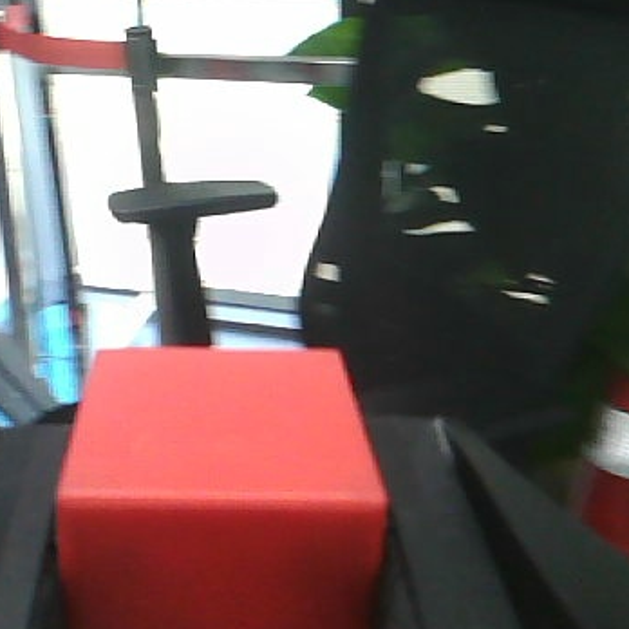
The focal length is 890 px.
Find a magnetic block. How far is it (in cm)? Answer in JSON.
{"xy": [225, 497], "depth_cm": 8.0}
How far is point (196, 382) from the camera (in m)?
0.097
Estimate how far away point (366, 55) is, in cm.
110.9
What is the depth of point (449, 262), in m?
1.044
